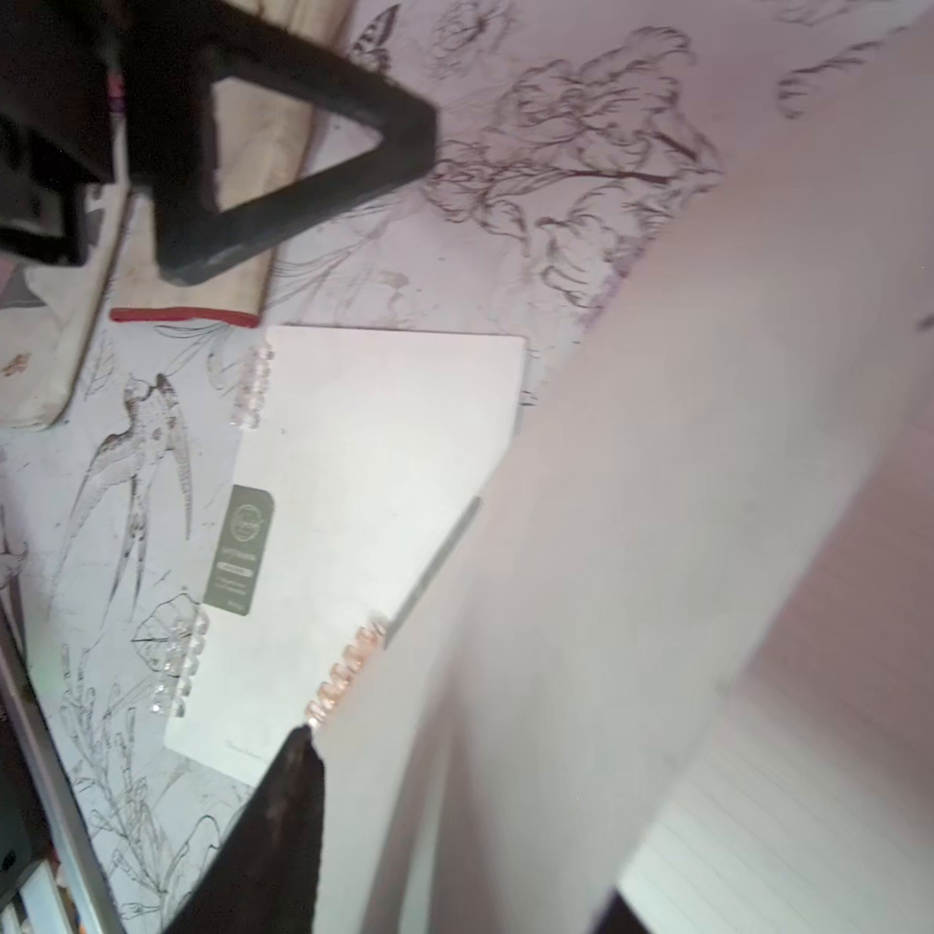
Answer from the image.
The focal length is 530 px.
1. Is the gripper going to be short of the grey-green label even after moving 15 inches in the direction it points?
[A] No [B] Yes
A
2. The grey-green label is on the left or the right of the end effector?
[A] right [B] left
B
